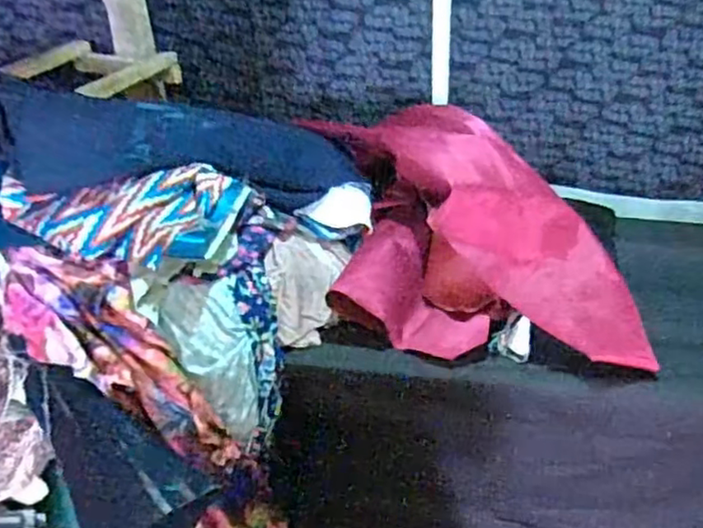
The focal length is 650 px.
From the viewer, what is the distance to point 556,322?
752mm

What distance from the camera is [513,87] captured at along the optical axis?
119.6 cm

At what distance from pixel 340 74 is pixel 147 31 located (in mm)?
345

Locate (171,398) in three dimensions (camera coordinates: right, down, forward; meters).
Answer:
(-0.185, 0.144, 0.707)

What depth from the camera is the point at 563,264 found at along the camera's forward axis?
79.6cm

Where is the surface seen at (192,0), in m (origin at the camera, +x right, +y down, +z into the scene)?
(-0.266, -0.450, 1.243)

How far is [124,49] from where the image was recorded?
1261 mm

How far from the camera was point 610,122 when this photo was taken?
118.6cm

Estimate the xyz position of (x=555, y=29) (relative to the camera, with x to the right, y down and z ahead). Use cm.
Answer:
(35.5, -40.0, 113.9)

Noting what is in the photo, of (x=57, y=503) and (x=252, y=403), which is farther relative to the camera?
(x=57, y=503)

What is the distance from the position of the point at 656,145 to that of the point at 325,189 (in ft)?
2.209

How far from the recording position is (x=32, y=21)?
1367 mm

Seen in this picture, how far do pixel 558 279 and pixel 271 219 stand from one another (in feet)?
1.184

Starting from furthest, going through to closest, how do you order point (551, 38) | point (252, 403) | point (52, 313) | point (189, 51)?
point (189, 51)
point (551, 38)
point (252, 403)
point (52, 313)

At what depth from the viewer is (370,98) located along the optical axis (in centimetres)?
123.0

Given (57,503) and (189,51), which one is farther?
(189,51)

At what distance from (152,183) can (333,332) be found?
269 millimetres

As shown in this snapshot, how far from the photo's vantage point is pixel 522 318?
76.2 cm

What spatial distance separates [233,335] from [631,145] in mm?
846

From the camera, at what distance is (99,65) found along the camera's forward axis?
1.266 metres

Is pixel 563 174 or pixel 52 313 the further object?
pixel 563 174

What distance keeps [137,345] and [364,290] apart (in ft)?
0.839

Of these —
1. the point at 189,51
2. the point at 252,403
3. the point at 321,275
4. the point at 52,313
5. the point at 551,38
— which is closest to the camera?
the point at 52,313
